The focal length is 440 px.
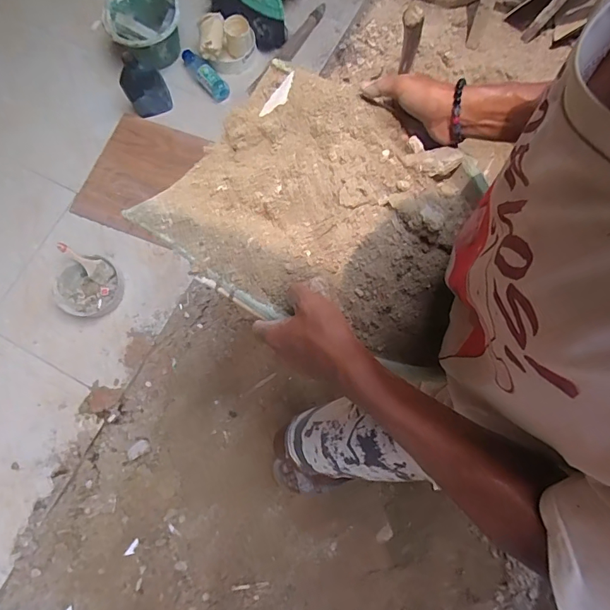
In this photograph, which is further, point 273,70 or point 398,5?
point 398,5

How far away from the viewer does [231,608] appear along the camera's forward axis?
3.709ft

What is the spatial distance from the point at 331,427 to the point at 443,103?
0.456 m

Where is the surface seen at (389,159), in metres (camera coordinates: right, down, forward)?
(0.098, -0.169, 0.515)

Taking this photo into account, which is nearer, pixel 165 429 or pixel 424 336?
pixel 424 336

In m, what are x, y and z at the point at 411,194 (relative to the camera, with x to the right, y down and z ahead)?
(0.122, -0.127, 0.509)

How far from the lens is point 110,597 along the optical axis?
44.55 inches

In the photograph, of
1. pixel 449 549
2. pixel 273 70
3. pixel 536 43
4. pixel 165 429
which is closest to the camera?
pixel 273 70

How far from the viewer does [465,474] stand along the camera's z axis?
33.4 centimetres

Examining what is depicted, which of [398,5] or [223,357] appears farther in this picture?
[398,5]

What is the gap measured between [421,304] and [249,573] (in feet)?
3.245

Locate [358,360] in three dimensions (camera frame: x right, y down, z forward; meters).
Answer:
(0.046, 0.048, 0.378)

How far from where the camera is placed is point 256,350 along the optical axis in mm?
1318

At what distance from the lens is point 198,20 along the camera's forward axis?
1403mm

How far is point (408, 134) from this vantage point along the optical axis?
1.793ft

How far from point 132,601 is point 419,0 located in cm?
197.8

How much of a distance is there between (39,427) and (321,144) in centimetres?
112.0

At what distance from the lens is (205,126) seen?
140.2 centimetres

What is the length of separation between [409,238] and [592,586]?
0.338 m

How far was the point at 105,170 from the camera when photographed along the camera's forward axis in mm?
1379

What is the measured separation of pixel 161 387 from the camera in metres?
1.275

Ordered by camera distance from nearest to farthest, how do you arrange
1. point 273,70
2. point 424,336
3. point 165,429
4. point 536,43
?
point 424,336, point 273,70, point 165,429, point 536,43

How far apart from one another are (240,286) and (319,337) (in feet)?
0.401
